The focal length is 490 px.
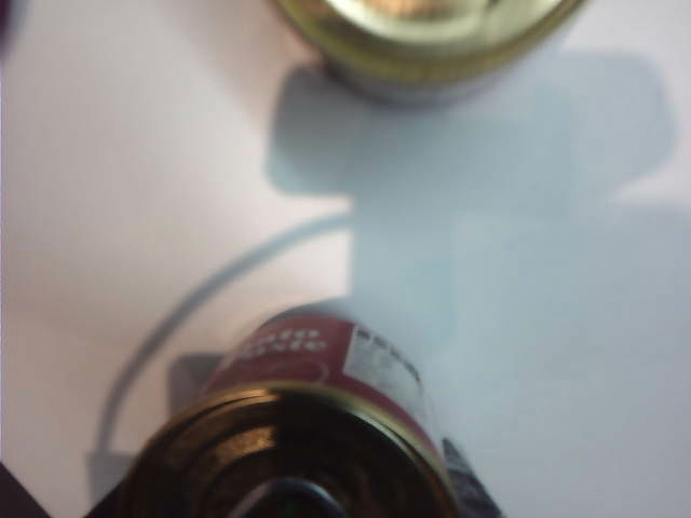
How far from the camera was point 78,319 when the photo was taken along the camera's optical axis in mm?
123

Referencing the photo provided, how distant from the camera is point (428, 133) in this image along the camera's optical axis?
10.3cm

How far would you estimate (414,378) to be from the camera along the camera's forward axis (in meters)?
0.107

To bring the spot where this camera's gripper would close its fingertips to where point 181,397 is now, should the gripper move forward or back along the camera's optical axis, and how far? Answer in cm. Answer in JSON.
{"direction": "forward", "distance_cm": 2.9}

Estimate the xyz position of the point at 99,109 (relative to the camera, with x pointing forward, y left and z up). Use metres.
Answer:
(0.110, 0.056, 0.033)

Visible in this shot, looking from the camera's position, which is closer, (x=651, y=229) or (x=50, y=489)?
(x=651, y=229)

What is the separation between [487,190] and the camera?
4.09 inches

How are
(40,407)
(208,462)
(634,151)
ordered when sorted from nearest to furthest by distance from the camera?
(208,462), (634,151), (40,407)

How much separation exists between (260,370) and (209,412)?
0.011 metres

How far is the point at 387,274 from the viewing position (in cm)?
11.1

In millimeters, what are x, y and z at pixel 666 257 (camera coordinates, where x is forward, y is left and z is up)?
(103, -66, 0)

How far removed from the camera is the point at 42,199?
4.60 inches

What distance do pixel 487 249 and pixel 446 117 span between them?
0.097ft

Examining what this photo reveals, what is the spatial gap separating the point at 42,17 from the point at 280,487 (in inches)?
4.27

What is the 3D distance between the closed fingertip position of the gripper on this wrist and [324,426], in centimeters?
2.4

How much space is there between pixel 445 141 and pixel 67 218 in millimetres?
90

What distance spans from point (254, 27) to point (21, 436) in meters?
0.123

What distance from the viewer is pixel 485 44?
0.065m

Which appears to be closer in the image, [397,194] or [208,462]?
[208,462]

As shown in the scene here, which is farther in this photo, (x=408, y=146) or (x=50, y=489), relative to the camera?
(x=50, y=489)

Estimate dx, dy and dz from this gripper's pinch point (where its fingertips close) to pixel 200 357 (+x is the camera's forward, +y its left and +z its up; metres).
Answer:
(0.026, 0.028, 0.012)

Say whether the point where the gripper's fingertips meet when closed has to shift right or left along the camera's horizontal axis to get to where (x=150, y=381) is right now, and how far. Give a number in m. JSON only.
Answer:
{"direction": "left", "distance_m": 0.042}

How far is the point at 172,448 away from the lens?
7.7cm

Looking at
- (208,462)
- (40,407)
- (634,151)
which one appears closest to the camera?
(208,462)

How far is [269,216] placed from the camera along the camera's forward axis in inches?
4.38

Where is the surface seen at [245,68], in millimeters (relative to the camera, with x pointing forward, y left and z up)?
(104, 22, 40)

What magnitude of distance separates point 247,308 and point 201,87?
0.050 metres
